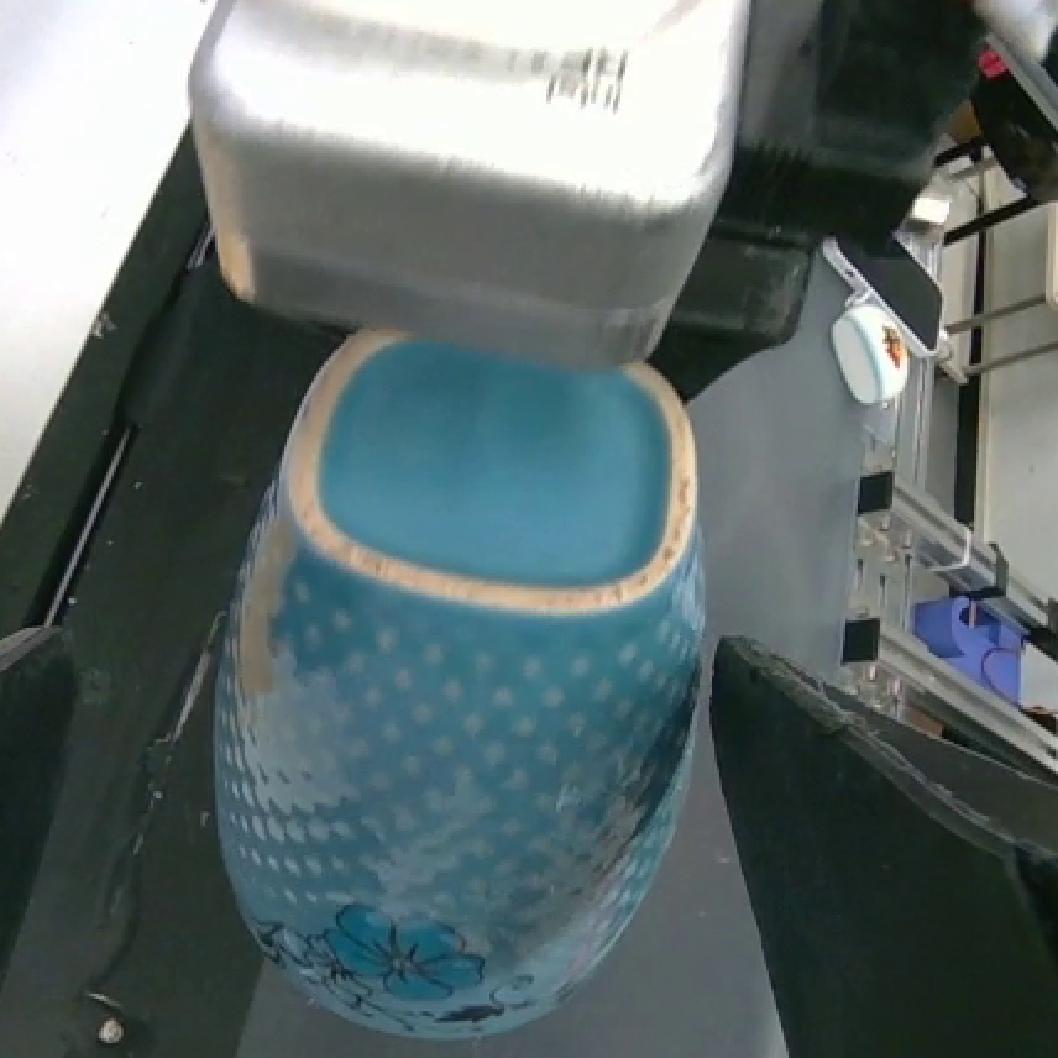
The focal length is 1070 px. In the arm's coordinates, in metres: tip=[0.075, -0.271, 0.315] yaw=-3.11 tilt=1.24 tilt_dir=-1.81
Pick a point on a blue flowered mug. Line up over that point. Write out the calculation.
Blue flowered mug: pixel (468, 611)
Spot straight below the gripper: (392, 653)
Error right in the image ≈ -0.012 m, ignoring height (the point only appears right of the landing spot because of the viewpoint)
Error up in the image ≈ -0.001 m
Image right, in the arm's axes = (cos(yaw), sin(yaw)) = (cos(-3.11), sin(-3.11)) = (-1.000, -0.032)
Image up, in the arm's axes = (-sin(yaw), cos(yaw)) = (0.032, -1.000)
Move = error right · image right + error up · image up = -0.012 · (-1.000, -0.032) + (-0.001) · (0.032, -1.000) = (0.012, 0.001) m
Target = tip + move = (0.075, -0.271) + (0.012, 0.001) = (0.087, -0.270) m
Distance to move = √(0.012² + 0.001²) = 0.012 m
Lined up already (within 0.02 m)? 0.012 < 0.02, so yes
